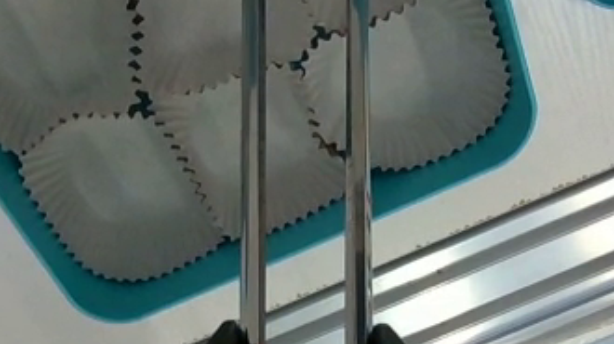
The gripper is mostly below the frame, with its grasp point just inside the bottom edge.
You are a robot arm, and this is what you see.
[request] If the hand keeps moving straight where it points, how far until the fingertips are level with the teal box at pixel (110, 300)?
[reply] 3.5 in
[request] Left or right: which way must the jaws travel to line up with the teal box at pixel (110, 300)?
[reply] left
